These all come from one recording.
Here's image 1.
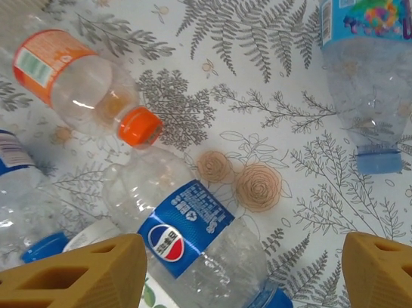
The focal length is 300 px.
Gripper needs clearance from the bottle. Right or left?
Left.
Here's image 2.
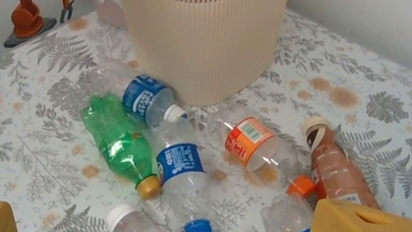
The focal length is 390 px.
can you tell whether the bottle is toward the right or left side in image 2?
Right.
